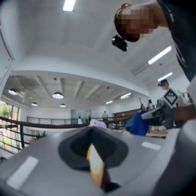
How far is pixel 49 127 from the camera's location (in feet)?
2.499

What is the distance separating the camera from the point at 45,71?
0.948 metres

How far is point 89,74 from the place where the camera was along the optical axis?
156.5cm

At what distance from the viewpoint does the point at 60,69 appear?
3.811 ft

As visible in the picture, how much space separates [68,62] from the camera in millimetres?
1343

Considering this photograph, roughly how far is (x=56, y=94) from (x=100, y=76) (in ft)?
6.839

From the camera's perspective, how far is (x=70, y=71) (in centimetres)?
128.6

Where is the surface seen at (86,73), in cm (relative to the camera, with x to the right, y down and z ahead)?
(-32.0, -71.3, 152.3)

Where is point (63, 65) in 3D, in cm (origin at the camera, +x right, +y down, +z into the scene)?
(-90.2, -88.4, 124.0)

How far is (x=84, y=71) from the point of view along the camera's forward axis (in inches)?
59.81

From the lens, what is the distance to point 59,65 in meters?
1.184

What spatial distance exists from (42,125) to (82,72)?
153.8 centimetres
